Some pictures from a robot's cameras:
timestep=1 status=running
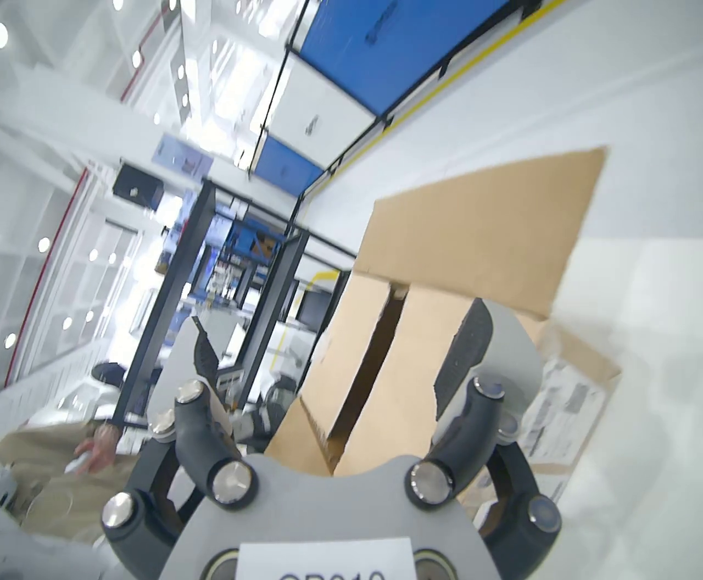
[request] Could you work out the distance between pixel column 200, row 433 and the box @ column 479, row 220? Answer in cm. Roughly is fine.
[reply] 25 centimeters.
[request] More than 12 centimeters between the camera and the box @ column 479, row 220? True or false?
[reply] True.
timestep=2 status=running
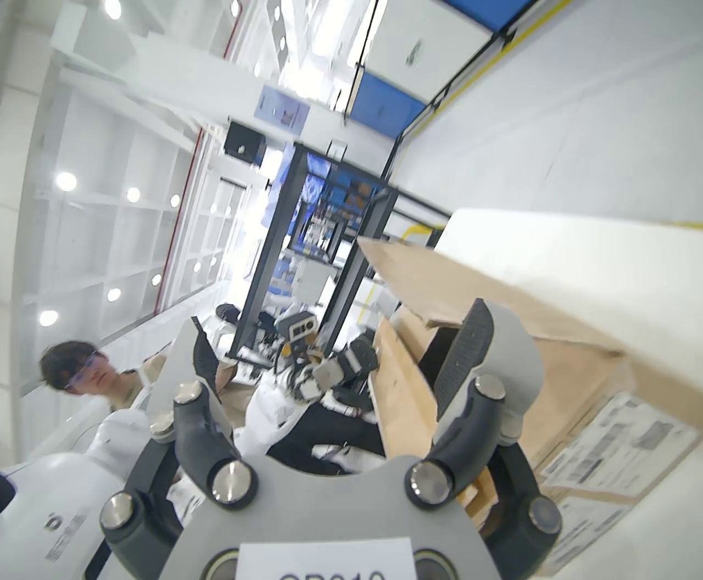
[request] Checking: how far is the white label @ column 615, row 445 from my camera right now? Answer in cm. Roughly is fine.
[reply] 16 centimeters.
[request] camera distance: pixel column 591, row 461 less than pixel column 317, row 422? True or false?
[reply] True.
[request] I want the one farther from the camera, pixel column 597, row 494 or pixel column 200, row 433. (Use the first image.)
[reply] Pixel column 597, row 494.
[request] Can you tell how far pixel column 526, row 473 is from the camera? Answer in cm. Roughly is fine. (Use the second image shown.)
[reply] 7 centimeters.
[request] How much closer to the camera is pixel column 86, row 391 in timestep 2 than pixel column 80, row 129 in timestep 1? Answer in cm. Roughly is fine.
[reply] 183 centimeters.
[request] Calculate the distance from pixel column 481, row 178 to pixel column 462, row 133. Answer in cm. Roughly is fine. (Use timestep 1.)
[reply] 173 centimeters.
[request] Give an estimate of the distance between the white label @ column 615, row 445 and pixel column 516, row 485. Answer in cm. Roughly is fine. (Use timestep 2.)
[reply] 17 centimeters.
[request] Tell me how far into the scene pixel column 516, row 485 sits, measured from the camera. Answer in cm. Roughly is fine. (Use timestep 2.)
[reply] 7 centimeters.
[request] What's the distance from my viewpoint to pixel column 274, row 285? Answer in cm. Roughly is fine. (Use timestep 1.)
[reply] 105 centimeters.
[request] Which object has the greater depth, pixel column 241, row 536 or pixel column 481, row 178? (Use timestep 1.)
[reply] Pixel column 481, row 178.
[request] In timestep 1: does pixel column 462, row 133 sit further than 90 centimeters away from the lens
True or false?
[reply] True.
